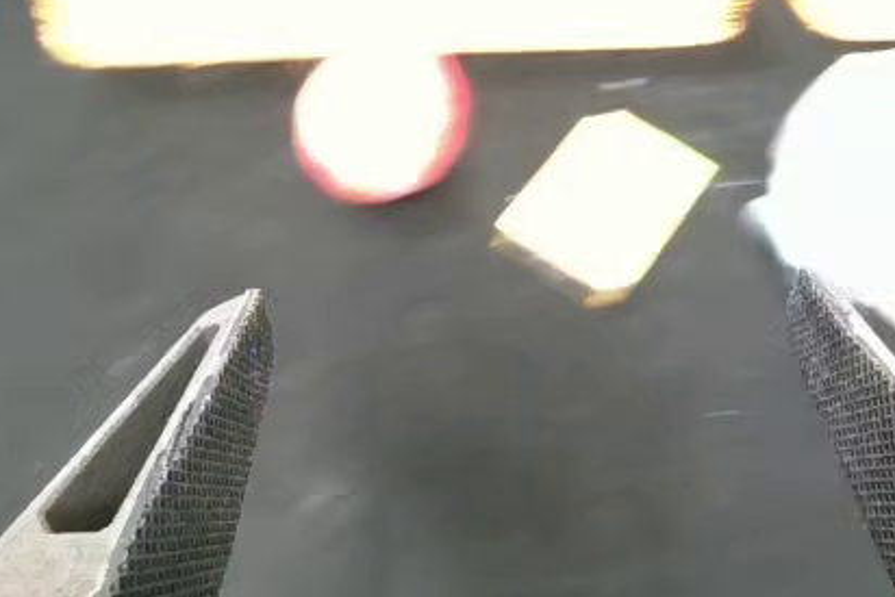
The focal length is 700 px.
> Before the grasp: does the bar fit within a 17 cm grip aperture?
yep
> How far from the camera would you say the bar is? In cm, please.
37.7 cm
